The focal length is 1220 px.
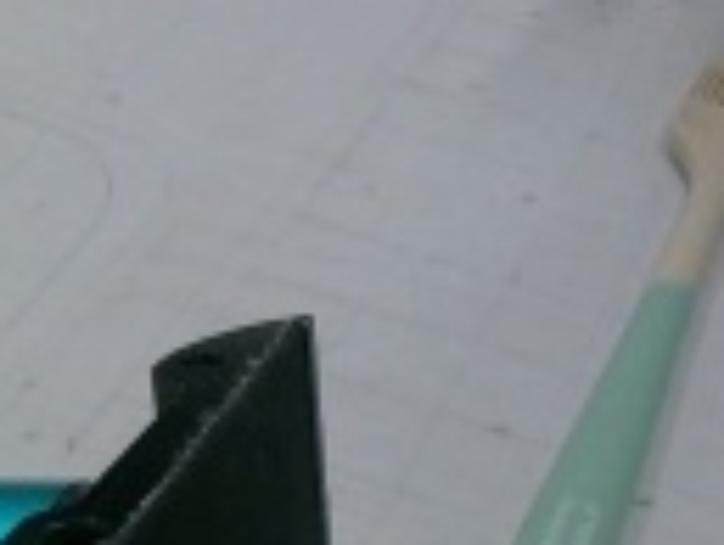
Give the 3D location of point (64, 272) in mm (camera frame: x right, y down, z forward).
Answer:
(-56, 0, 255)

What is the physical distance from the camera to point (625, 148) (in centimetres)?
29.4

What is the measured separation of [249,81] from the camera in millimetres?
309

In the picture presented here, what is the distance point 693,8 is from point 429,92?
3.69 inches

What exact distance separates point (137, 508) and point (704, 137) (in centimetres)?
24.6

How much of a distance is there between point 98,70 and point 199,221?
0.062 m

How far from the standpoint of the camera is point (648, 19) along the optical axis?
0.340 metres

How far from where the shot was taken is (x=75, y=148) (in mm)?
286

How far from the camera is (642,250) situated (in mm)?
265

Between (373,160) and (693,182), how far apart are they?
75 mm

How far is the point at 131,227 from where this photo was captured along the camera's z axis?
0.266 metres

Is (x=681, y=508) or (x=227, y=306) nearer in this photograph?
(x=681, y=508)

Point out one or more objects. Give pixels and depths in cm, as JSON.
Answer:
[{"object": "brush", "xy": [625, 418], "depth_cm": 22.7}]

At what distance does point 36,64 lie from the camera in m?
0.310

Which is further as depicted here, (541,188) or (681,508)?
(541,188)

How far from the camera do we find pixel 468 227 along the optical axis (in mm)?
270

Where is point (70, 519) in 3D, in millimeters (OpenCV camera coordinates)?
(-17, 15, 76)
